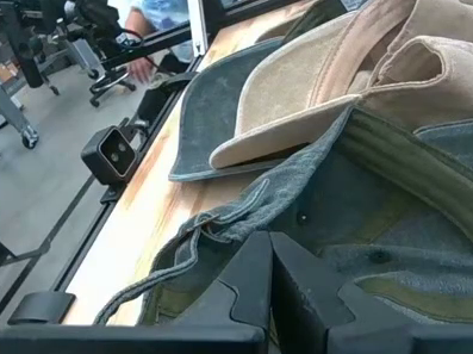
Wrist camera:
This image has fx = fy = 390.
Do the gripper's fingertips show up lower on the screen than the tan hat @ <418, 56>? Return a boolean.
True
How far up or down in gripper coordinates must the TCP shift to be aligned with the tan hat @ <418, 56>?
Up: 1.8 inches
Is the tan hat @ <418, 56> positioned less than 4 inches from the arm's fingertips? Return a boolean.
False
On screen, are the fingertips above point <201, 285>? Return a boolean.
True
